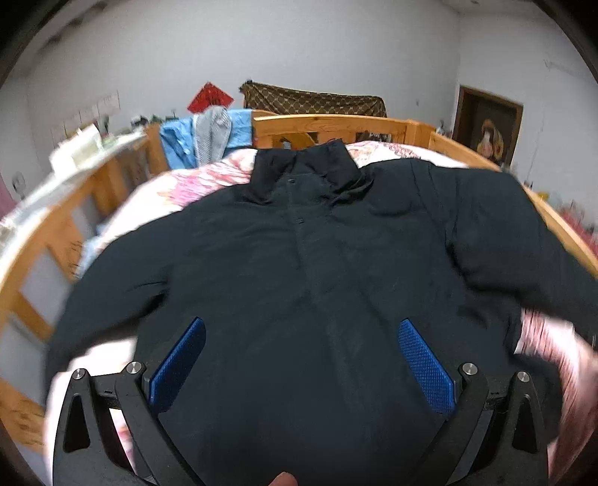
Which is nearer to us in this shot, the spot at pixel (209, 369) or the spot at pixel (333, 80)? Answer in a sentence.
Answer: Depth-wise, of the spot at pixel (209, 369) and the spot at pixel (333, 80), the nearer is the spot at pixel (209, 369).
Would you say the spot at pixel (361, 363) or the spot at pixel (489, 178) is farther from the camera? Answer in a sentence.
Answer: Of the spot at pixel (361, 363) and the spot at pixel (489, 178), the one with the larger depth is the spot at pixel (489, 178).
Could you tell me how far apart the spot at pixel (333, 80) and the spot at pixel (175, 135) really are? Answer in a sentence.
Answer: Going straight from the spot at pixel (333, 80) to the spot at pixel (175, 135) covers 1714 mm.
